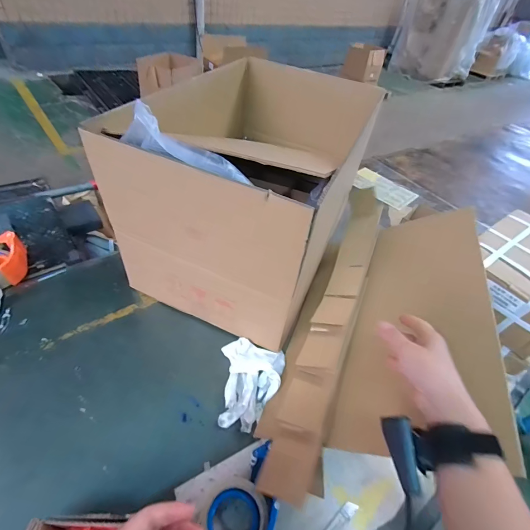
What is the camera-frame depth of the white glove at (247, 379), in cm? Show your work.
Opposite edges: (247, 338), (247, 433)
Real span parallel to the image plane ≈ 18.6 cm
Apparent span = 433 − 338 = 95 px
Focal length ≈ 310 px
Depth = focal length × real span / apparent span = 310 × 18.6 / 95 = 60.7 cm
